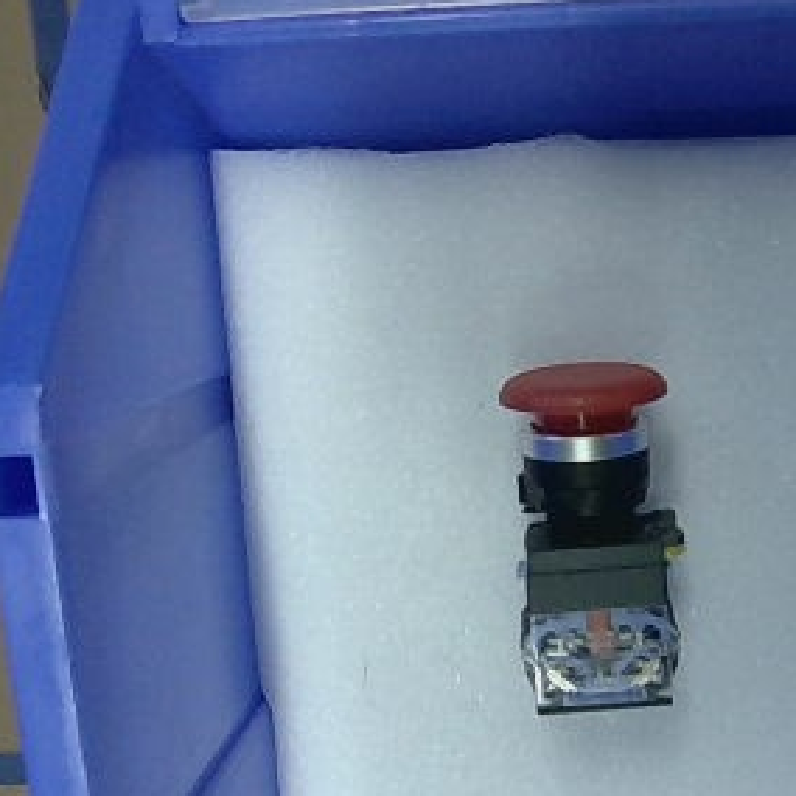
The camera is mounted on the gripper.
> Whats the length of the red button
34 mm
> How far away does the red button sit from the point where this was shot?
283 mm
